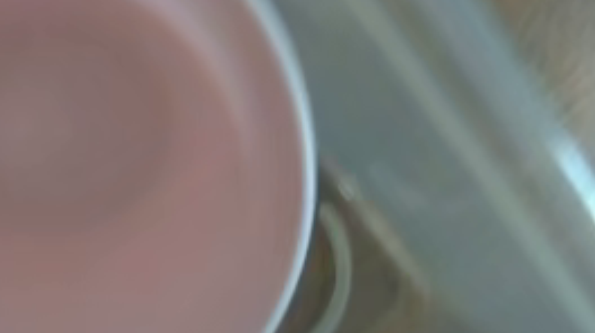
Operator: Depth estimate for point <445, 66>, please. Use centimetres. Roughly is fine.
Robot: Point <445, 66> sits about 18 cm away.
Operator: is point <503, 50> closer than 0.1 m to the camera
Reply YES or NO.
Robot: NO
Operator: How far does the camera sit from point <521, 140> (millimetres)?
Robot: Close to 189 mm.
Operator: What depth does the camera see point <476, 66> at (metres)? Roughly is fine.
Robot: Roughly 0.18 m from the viewpoint.
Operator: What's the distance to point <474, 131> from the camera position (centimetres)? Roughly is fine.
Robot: It's 19 cm away.
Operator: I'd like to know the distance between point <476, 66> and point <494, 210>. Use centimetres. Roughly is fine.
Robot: Around 4 cm.
